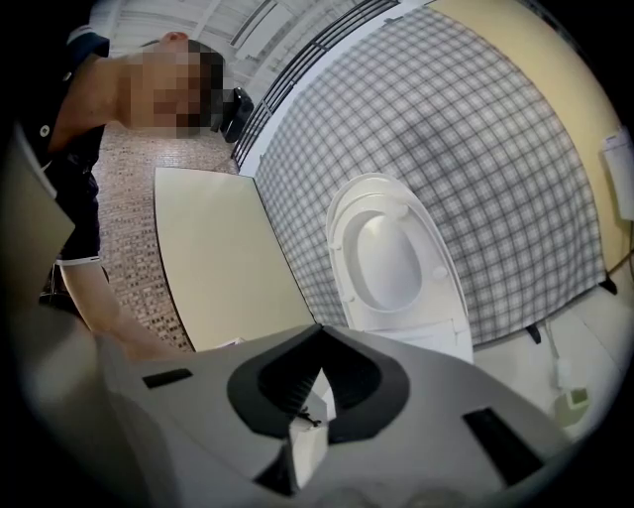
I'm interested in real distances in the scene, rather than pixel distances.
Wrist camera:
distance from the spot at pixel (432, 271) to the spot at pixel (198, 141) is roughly 474.2 cm
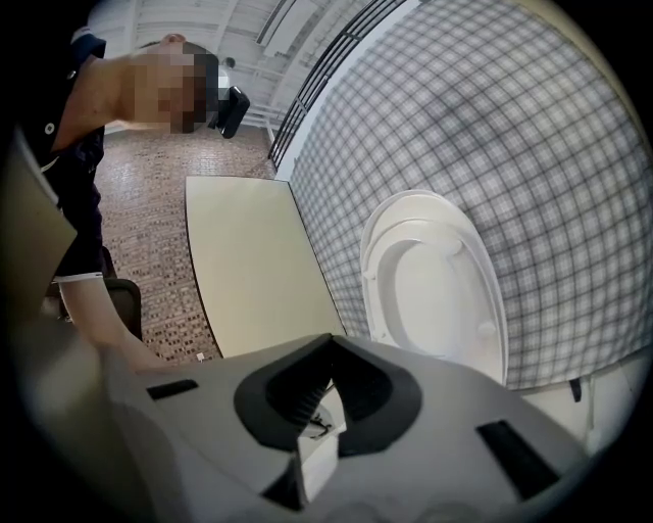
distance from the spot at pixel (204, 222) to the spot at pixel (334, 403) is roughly 145.1 cm
